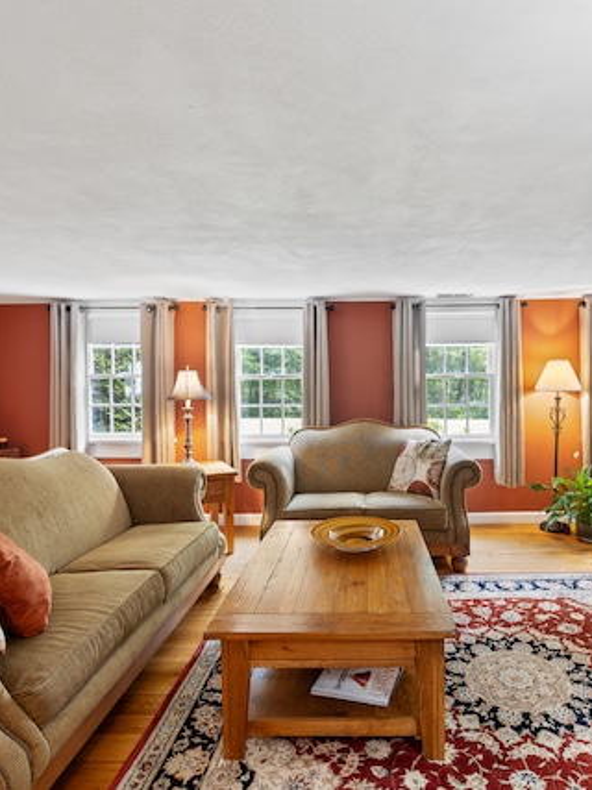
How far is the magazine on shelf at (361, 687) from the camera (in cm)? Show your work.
Edges: (310, 687), (395, 687)
Physical span ≈ 33.5 cm
Span in the image = 395 - 310 = 85 px
Focal length ≈ 480 px
Distance from the camera = focal length × physical span / span in the image = 480 × 33.5 / 85 = 189.2 cm
